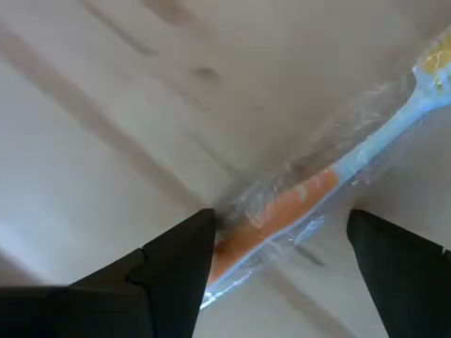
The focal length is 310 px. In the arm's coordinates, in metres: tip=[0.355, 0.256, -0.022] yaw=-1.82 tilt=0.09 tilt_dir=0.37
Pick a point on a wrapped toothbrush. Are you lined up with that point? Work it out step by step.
Wrapped toothbrush: at (340, 178)
Spot straight below the gripper: (294, 224)
Gap right in the image ~ 0.015 m
Gap up in the image ~ 0.018 m
Image right, in the arm's axes = (cos(yaw), sin(yaw)) = (cos(-1.82), sin(-1.82)) = (-0.247, -0.969)
Image up, in the arm's axes = (-sin(yaw), cos(yaw)) = (0.969, -0.247)
Move = gap right * image right + gap up * image up = 0.015 * (-0.247, -0.969) + 0.018 * (0.969, -0.247) = (0.014, -0.019) m
New position = tip + move = (0.355, 0.256) + (0.014, -0.019) = (0.369, 0.237) m
Length of the move = sqrt(0.014**2 + (-0.019)**2) = 0.024 m
Lined up (within 0.02 m)? 0.024 >= 0.02, so no
